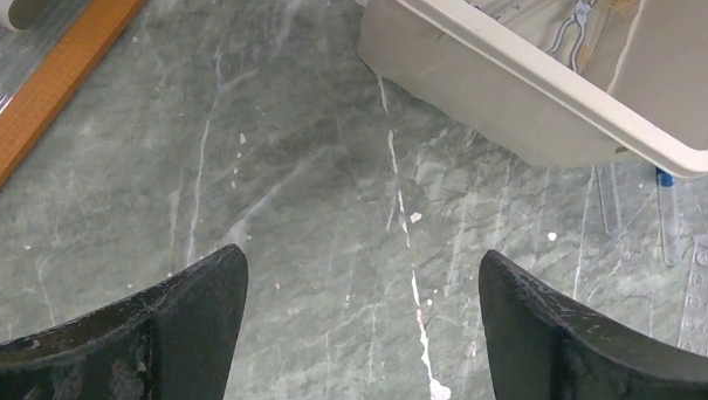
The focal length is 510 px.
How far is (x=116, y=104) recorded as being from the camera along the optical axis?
0.317 metres

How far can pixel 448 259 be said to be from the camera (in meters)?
0.359

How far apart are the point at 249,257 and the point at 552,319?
0.850ft

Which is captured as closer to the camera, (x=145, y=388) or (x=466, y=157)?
(x=145, y=388)

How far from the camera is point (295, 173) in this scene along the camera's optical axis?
13.35 inches

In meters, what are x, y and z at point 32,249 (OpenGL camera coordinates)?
(-0.185, -0.029, -0.299)

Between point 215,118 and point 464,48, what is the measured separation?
169mm

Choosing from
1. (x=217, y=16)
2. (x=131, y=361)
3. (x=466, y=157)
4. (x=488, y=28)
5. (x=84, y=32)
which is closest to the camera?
(x=131, y=361)

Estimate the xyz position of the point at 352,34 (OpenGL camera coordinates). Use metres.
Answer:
(0.000, 0.117, -0.358)

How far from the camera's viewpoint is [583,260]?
1.263 feet

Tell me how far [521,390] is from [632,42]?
1.146ft

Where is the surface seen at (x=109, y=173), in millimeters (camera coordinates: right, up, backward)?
(-147, 16, -313)

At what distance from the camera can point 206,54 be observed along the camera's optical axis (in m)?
0.333

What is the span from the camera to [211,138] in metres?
0.329

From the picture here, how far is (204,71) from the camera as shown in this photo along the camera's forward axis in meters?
0.332

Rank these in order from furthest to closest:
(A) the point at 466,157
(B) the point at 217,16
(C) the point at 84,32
(A) the point at 466,157 > (B) the point at 217,16 > (C) the point at 84,32

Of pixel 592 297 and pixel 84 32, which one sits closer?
pixel 84 32

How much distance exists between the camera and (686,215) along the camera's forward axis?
1.356 ft

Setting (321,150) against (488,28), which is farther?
(321,150)

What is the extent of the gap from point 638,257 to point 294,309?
0.916ft

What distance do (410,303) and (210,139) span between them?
0.172 meters

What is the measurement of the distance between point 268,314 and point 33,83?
189 millimetres

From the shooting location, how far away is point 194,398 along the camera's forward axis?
11.0 centimetres
